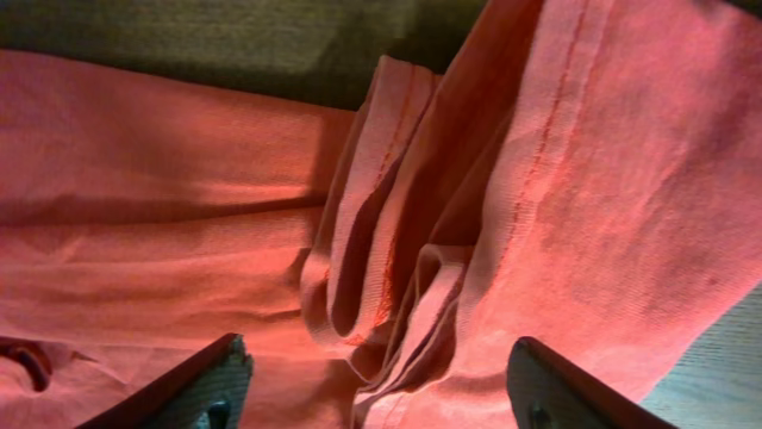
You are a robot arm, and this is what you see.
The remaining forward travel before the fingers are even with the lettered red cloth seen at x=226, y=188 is 1.3 inches.
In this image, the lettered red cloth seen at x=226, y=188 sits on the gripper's left.
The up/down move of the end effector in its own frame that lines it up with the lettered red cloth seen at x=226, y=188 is 1.2 inches up.
